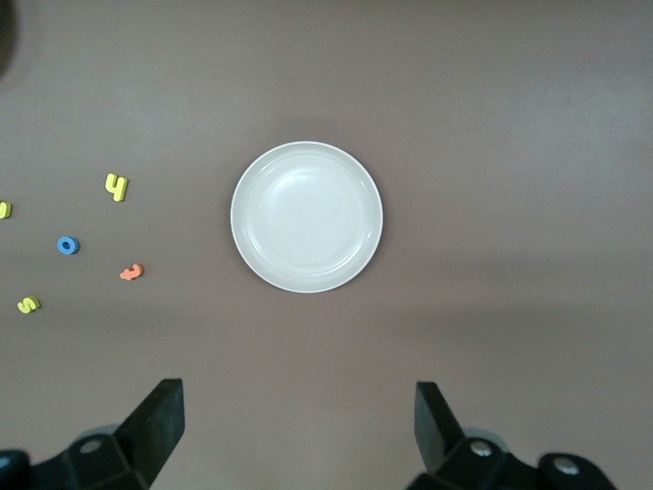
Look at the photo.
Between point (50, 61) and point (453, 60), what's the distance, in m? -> about 0.521 meters
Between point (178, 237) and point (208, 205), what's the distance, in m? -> about 0.063 meters
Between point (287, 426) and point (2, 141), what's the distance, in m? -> about 0.563 meters
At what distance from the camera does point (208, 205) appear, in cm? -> about 53.9 centimeters
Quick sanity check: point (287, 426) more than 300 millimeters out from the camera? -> yep
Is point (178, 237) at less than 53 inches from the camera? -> yep
